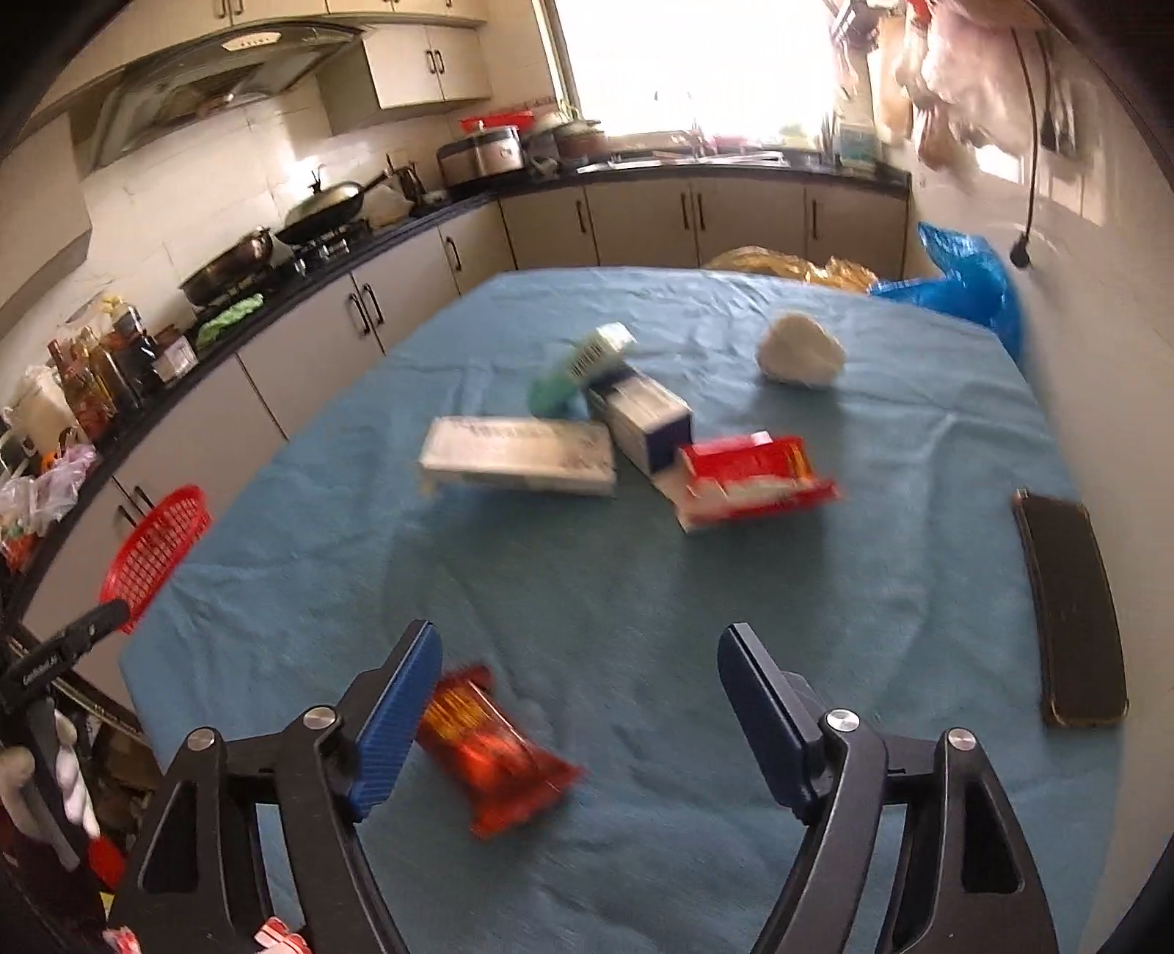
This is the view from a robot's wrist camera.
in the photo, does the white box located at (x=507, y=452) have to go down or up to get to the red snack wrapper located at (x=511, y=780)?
down
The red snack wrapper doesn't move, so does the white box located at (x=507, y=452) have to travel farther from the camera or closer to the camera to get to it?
closer
